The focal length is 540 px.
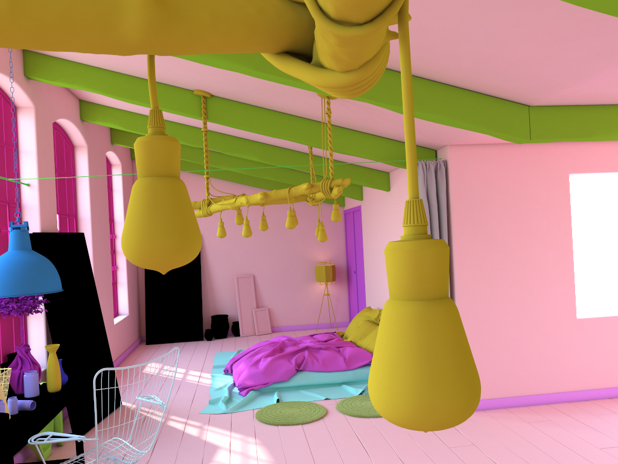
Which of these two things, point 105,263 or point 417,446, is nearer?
point 417,446

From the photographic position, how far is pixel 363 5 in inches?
17.3

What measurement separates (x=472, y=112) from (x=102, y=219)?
641cm

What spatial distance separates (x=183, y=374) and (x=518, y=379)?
16.0 ft

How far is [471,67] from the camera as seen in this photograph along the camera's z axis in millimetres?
3726

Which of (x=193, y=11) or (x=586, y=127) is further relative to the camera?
(x=586, y=127)

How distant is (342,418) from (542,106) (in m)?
3.73

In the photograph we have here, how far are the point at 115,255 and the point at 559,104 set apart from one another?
8.38m

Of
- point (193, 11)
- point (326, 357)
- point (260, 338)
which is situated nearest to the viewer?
point (193, 11)

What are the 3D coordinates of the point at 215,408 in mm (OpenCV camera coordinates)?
(-1127, 2045, 6425)

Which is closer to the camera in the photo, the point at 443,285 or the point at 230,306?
the point at 443,285

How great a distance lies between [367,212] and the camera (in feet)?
31.9

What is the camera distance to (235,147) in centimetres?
790

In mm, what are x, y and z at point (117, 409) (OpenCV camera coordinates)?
(-2353, 2107, 6573)

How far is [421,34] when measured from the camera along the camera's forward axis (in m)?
3.38

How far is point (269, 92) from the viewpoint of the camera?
534cm

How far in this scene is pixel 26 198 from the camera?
5.90 metres

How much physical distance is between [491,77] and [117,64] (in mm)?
3707

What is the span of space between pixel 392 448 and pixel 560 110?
10.8 feet

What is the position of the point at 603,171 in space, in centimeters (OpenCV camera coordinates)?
(337, -76, 612)

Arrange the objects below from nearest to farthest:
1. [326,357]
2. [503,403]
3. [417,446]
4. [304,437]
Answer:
[417,446] < [304,437] < [503,403] < [326,357]

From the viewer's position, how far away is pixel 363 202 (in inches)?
393

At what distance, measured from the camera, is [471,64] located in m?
3.68
